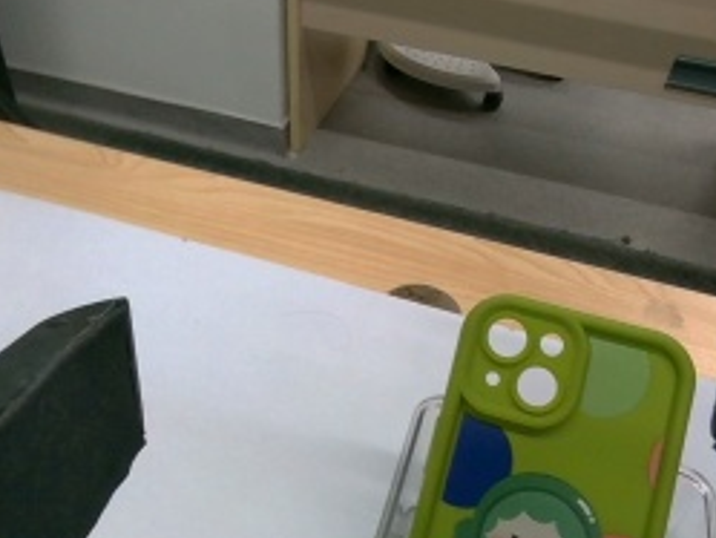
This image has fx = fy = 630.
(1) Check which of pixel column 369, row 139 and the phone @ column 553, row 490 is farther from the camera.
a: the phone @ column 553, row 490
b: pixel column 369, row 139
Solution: b
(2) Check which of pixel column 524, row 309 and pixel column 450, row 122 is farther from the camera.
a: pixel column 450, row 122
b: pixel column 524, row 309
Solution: a
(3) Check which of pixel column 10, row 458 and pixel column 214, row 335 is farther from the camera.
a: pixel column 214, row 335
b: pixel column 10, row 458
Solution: a
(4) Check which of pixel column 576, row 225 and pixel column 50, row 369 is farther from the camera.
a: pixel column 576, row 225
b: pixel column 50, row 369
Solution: a
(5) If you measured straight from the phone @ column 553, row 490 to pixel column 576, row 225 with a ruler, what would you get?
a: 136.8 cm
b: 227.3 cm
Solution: a
